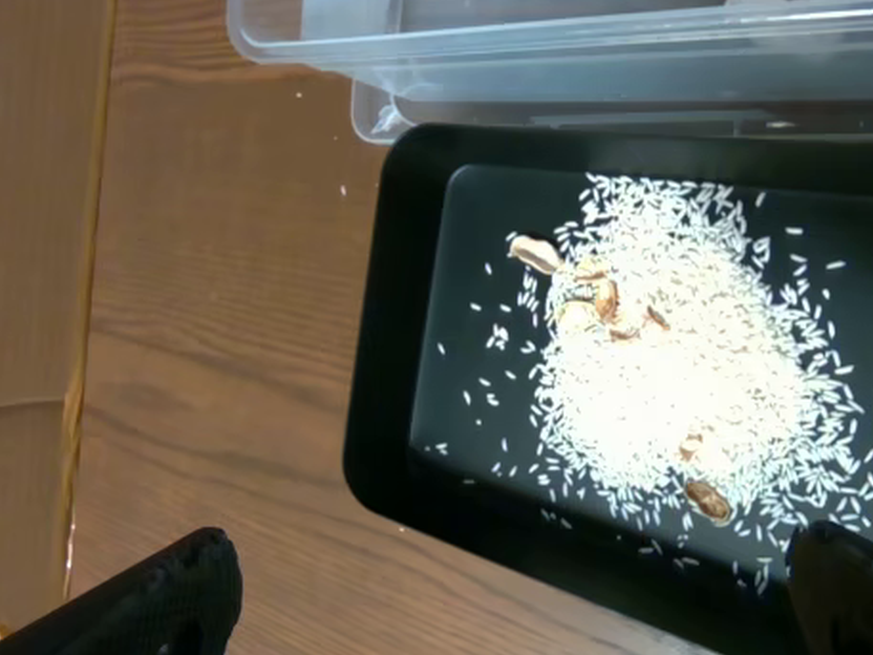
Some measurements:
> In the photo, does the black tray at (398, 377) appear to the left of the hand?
Yes
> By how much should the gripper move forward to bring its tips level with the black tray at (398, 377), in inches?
8.4
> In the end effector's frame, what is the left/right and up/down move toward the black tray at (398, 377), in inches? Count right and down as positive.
-2.3, 3.5
